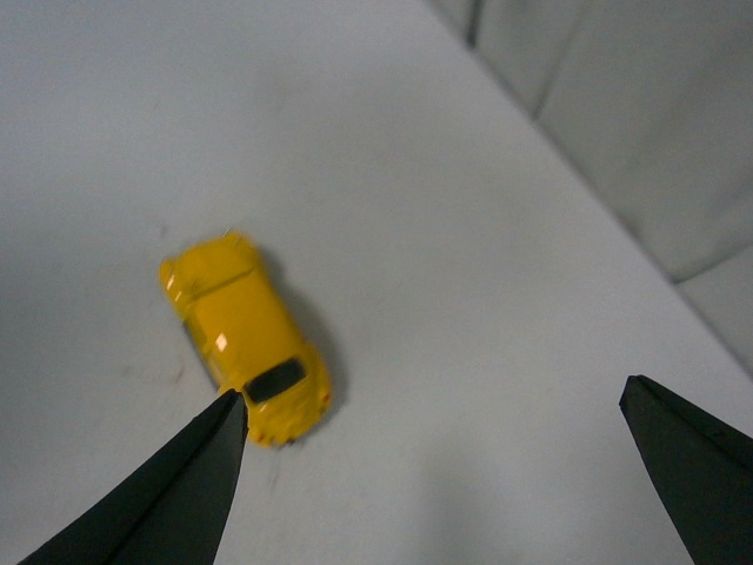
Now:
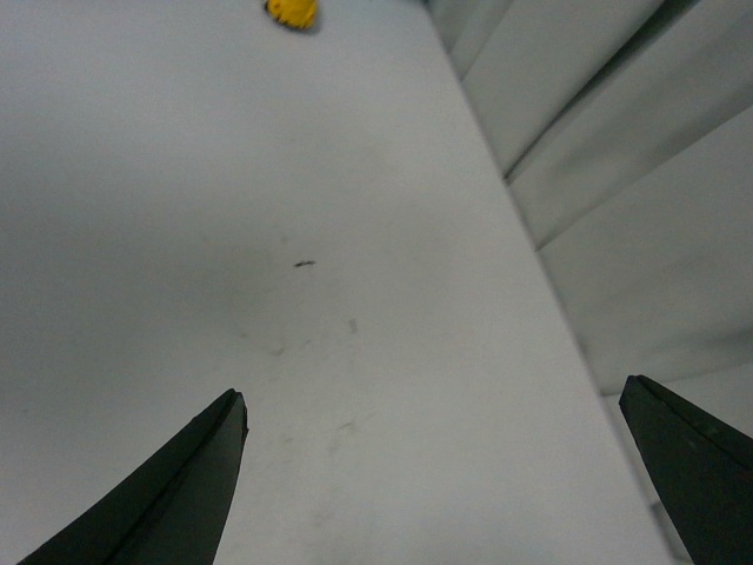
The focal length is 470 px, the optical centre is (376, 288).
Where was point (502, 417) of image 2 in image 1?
[525, 359]
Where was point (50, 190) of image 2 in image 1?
out of view
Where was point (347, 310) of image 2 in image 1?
hidden
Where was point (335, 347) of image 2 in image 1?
hidden
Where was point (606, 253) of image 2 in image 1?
[616, 84]
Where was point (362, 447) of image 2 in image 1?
[323, 463]
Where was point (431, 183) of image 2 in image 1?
[362, 85]
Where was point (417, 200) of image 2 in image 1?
[346, 114]
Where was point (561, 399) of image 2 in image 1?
[612, 307]
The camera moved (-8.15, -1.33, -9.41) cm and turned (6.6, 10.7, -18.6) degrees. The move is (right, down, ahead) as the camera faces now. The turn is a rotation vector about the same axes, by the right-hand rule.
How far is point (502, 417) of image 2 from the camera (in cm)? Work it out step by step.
In image 1: (525, 359)
Lens distortion: small
With the camera's turn undone = (525, 359) rotated by (-6.6, -10.7, 18.6) degrees = (399, 441)
Disparity in x = 399 - 502 = -103 px
Pixels from centre = 399 - 376 = 23 px
Depth = (focal length × move right - pixels from centre × move ahead) / disparity = (470 × (-8.15) - 23 × (-9.41)) / (-103) = (-3830.5 - (-216.43)) / (-103) = -3614.07 / (-103) = 35.1 cm
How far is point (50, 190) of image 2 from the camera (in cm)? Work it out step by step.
In image 1: out of view, so can't triangulate
Depth by eye ≈ 27.1 cm
